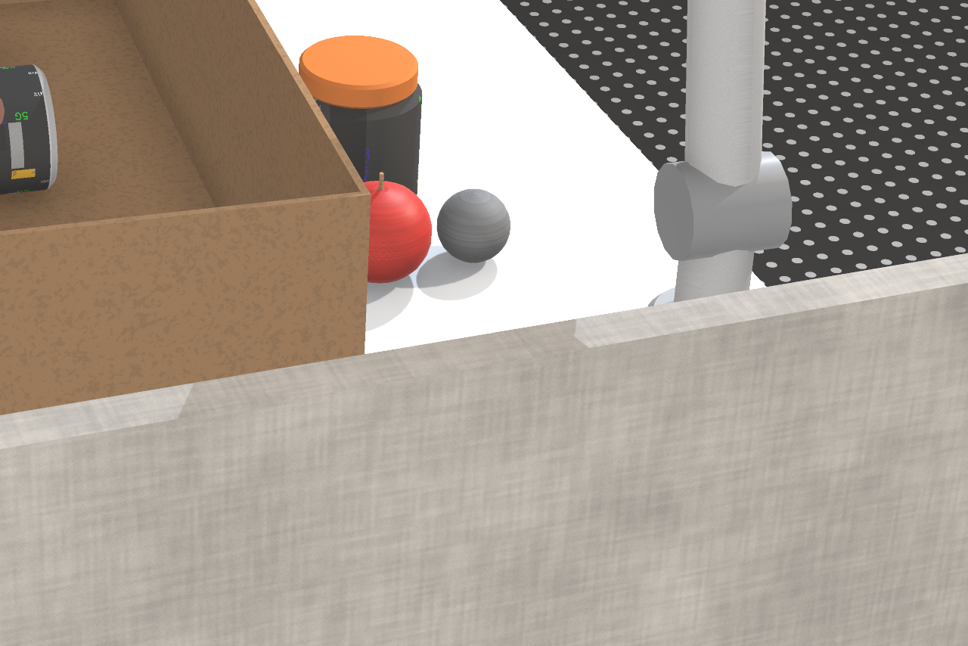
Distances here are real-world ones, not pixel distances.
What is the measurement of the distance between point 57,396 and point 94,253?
78mm

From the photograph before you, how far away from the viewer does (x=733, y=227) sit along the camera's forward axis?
1392 millimetres

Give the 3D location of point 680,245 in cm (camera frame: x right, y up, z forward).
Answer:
(10.3, 4.1, 140.3)

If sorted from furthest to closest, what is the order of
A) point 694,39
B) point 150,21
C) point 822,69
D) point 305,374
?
point 822,69 → point 150,21 → point 694,39 → point 305,374

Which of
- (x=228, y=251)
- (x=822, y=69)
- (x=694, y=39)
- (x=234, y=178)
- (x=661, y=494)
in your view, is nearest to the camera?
(x=661, y=494)

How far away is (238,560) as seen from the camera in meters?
0.96

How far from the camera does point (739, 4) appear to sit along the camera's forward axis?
4.449 feet

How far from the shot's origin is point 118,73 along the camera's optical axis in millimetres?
1723

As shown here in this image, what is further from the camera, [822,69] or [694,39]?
[822,69]

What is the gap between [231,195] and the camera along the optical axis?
1.54 m

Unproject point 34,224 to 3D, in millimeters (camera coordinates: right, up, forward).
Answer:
(-262, 57, 1553)

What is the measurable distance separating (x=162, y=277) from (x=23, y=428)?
1.146 ft

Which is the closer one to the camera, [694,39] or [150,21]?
[694,39]

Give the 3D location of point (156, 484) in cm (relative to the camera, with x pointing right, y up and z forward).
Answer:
(-11.4, -5.6, 92.6)

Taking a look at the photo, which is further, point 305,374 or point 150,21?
point 150,21

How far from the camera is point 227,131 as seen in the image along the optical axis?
1525mm

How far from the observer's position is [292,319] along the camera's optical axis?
1.28 metres

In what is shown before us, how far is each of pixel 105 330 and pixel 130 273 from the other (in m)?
0.03

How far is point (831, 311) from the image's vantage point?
1.00 metres

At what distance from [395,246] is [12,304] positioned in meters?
0.31

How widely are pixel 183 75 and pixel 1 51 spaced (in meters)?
0.18

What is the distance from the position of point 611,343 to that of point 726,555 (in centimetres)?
12.5

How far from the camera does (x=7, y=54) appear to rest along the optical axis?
1.74 metres
